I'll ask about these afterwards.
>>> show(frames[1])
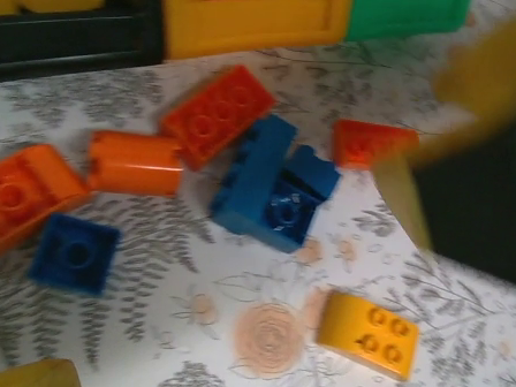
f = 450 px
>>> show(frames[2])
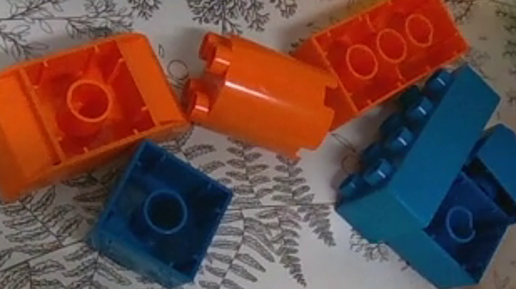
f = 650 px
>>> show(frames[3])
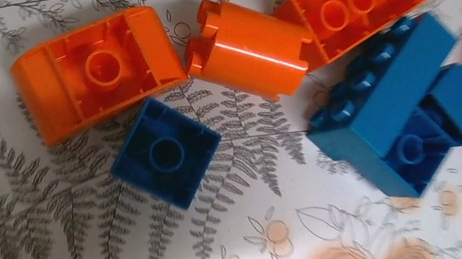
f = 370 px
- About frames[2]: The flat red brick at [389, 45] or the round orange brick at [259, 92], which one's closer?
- The round orange brick.
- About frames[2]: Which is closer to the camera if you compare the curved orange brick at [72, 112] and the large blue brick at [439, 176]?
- The curved orange brick.
